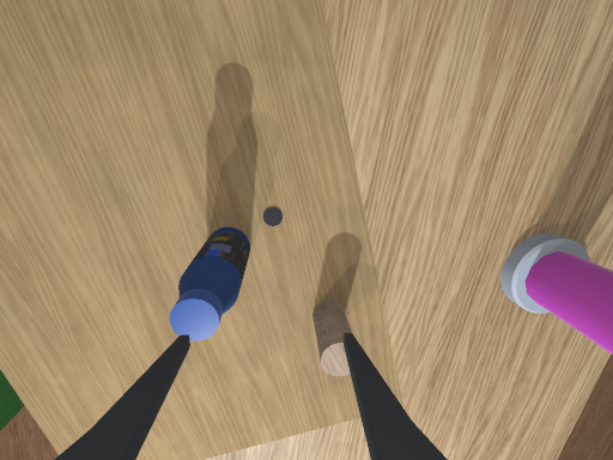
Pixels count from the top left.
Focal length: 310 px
The left/right displacement of the cylinder @ (332, 337) relative to the tool tip is 4.5 cm to the right.
The axial distance from the jaws to the bottle @ (211, 284) is 8.4 cm.
The lateral move that lines the hand up with the bottle @ (211, 284) is 4.5 cm to the left.
Measured left/right from the fingertips, pixel (400, 337) sits 13.6 cm to the right.
